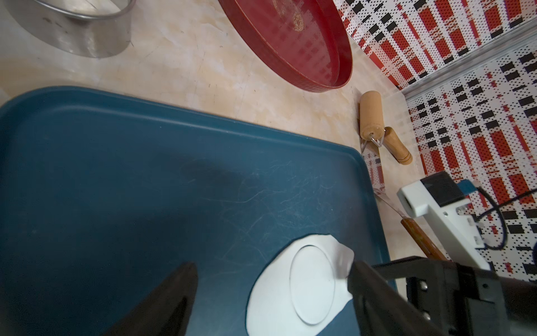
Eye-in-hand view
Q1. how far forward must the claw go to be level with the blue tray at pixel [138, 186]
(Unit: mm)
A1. Approx. 46 mm.

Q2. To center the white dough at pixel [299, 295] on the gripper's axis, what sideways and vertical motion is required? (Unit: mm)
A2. Move the gripper 26 mm to the right and 92 mm down.

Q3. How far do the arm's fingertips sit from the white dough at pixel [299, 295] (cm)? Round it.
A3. It measures 10 cm.

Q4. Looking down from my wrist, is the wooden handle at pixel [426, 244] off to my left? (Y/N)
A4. N

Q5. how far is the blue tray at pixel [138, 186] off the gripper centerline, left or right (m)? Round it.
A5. Best guess: 0.09 m to the left.

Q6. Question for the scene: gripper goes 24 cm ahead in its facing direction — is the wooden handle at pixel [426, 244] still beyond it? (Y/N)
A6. N

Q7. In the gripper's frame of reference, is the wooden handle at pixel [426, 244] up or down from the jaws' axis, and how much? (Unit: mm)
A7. Go 123 mm down.

